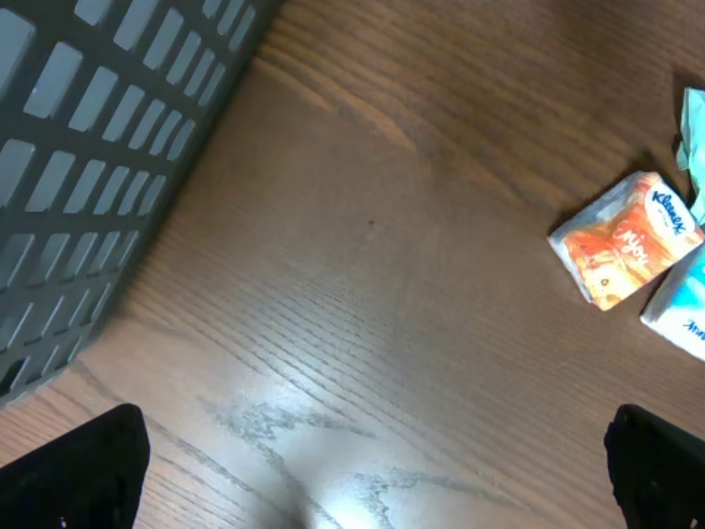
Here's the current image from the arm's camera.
**Question:** Is the surface at (661, 193) more in the foreground than the surface at (291, 243)? Return a boolean.
**Answer:** True

**Question:** So is the surface at (28, 390) further from the camera than 12 cm, would you say? Return a boolean.
**Answer:** True

**Question:** Which object, the surface at (438, 160) or the surface at (6, 22), has more distance to the camera?
**Answer:** That would be the surface at (438, 160).

**Question:** So how far is the surface at (28, 390) from the surface at (438, 160)?
**Answer:** Estimated: 28 cm.

